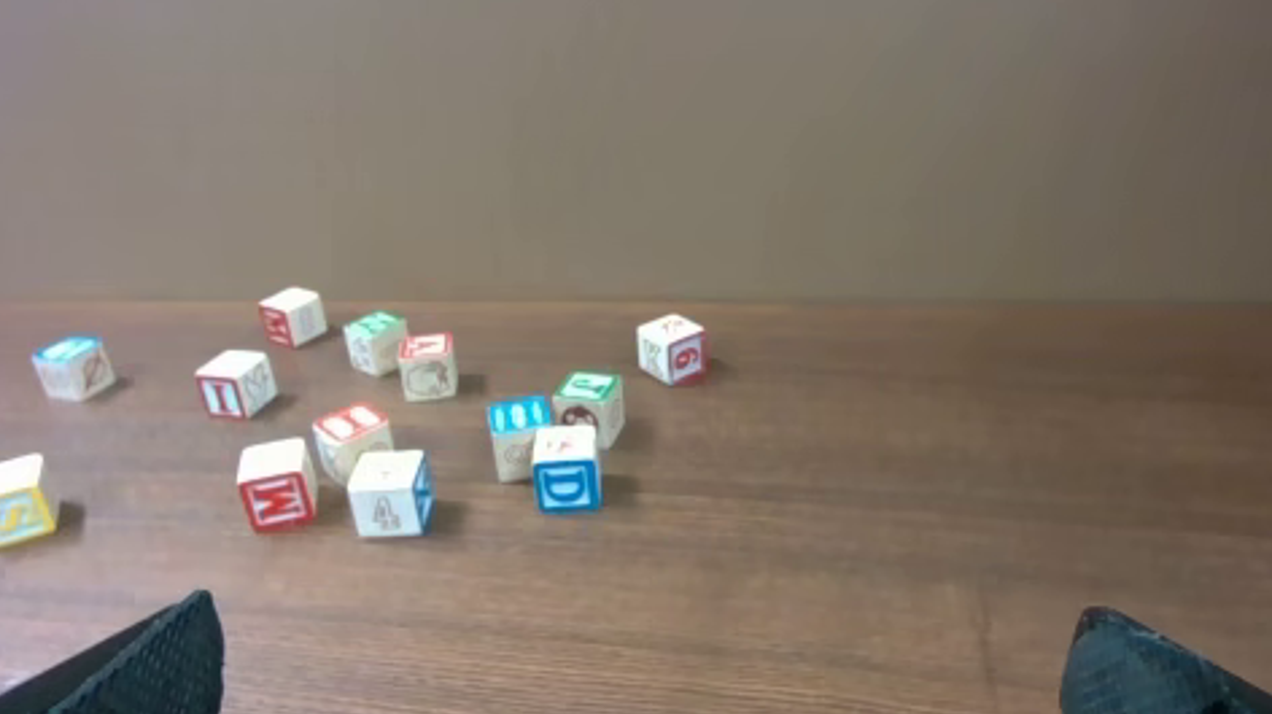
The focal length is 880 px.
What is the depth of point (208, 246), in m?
0.682
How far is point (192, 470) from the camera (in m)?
0.477
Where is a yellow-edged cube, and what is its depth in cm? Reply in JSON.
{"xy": [14, 515], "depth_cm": 42.1}
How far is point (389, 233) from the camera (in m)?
0.654
